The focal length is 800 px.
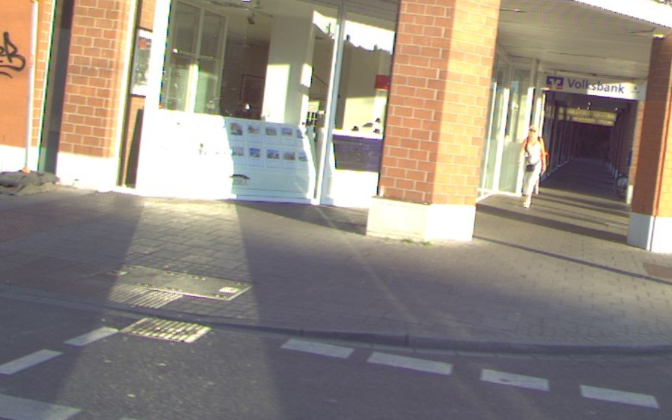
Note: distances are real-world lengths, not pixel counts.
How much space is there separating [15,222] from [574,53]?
38.2 ft

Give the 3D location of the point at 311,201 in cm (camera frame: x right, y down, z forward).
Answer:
(-35, -13, 1236)

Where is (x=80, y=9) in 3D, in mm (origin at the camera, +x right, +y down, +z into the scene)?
(-3332, -2566, 10860)

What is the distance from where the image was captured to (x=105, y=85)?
10880mm

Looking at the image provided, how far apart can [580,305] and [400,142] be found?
3.49 meters

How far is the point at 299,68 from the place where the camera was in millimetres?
14610

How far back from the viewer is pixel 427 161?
9919 millimetres

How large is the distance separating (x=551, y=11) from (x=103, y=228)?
22.2 ft

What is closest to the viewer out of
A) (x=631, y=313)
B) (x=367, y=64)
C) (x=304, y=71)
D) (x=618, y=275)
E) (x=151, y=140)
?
(x=631, y=313)

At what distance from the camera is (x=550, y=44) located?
1517 centimetres

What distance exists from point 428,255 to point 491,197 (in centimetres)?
864

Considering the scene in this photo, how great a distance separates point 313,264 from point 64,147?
4.80 metres

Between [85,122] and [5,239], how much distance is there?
340cm

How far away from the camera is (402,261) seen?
27.4 feet

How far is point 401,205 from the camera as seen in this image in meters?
9.66

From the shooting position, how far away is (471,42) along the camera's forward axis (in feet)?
32.3

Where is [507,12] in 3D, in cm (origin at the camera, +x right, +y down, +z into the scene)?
(264, -293, 1186)

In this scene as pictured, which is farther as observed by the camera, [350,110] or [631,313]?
[350,110]

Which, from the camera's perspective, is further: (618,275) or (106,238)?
(618,275)

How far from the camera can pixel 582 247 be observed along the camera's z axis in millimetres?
11281

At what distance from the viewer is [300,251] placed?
841 cm

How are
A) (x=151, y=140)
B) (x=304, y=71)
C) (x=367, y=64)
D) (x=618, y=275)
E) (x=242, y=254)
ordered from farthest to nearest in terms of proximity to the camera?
(x=367, y=64)
(x=304, y=71)
(x=151, y=140)
(x=618, y=275)
(x=242, y=254)

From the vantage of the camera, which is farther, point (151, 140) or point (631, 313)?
point (151, 140)
